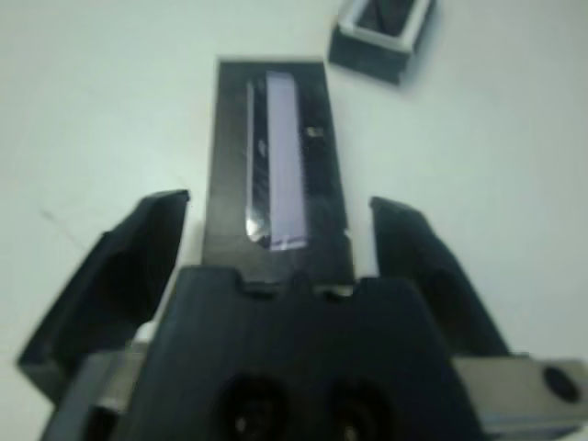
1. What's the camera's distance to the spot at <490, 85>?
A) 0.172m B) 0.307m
A
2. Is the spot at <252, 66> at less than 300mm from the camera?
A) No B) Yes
B
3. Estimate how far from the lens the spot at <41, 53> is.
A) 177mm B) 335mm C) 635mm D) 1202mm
A
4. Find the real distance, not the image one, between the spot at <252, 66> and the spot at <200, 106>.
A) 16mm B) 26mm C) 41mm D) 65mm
C
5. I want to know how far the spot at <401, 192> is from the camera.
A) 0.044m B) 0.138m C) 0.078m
B
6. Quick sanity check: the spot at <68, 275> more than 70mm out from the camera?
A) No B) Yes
B
